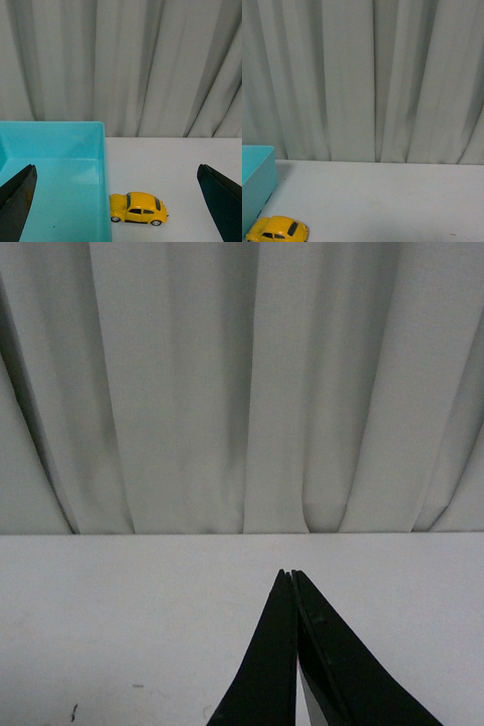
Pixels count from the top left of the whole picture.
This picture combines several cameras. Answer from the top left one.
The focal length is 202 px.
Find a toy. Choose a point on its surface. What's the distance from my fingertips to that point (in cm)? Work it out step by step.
Where the fingertips would meet: at (113, 166), depth ≈ 10.2 cm
Toy: at (139, 208), depth ≈ 33.5 cm
Ahead = object depth - fingertip depth = 33.5 - 10.2 = 23.3 cm
Right of the fingertips ≈ 6.4 cm
Down from the fingertips ≈ 11.9 cm
Straight-line distance = √(ahead² + right² + down²) = √(23.3² + 6.4² + 11.9²) = 26.9 cm
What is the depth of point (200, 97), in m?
0.510
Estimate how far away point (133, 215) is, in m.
0.341
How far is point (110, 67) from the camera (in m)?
0.453
